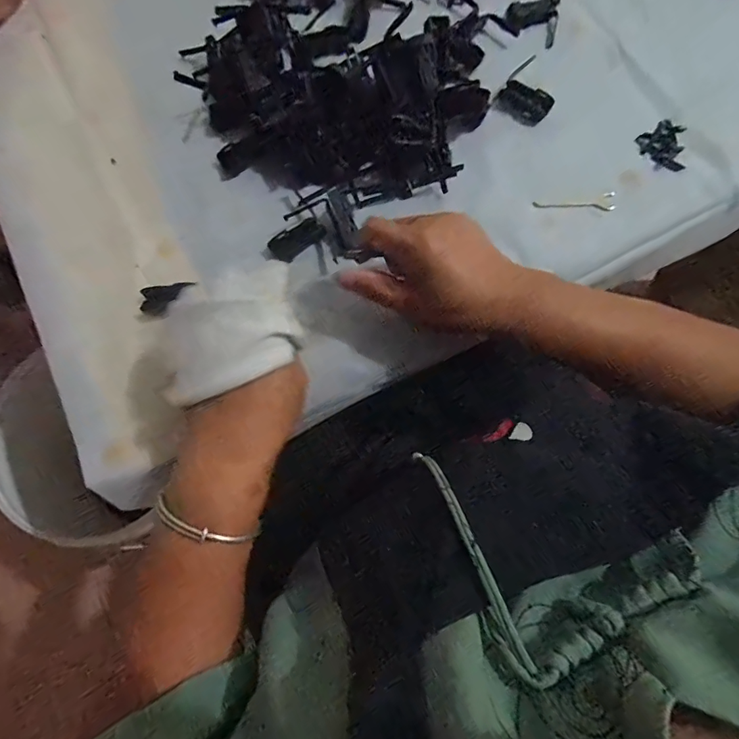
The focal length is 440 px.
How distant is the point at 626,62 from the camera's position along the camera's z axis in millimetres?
401

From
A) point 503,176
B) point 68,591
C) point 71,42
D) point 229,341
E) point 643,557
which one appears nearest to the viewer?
point 643,557

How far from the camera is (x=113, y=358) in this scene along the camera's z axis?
34.4 cm

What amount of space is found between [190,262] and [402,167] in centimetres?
19.4

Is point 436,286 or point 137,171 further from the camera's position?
point 137,171

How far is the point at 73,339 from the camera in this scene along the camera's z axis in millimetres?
341

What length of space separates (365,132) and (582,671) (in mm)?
387

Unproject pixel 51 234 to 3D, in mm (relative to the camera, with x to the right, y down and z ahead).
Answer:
(-264, -112, 369)

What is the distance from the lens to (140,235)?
1.233 feet

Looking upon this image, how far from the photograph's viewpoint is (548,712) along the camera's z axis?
156 mm

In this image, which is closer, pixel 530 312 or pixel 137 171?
pixel 530 312

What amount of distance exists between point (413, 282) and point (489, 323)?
5.6cm

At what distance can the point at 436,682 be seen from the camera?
16.6 centimetres

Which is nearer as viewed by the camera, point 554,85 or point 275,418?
point 275,418

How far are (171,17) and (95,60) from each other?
0.279 feet

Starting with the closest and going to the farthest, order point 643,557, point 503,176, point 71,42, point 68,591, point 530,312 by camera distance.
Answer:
point 643,557, point 530,312, point 503,176, point 71,42, point 68,591

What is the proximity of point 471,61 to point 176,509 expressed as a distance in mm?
454

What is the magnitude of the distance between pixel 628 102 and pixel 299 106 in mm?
289

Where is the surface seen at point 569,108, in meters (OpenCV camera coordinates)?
(0.177, -0.231, 0.394)

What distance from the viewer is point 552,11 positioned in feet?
1.369

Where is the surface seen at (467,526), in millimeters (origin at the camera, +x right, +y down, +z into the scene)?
(45, 72, 203)

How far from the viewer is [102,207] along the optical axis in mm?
383

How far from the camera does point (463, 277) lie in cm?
28.2
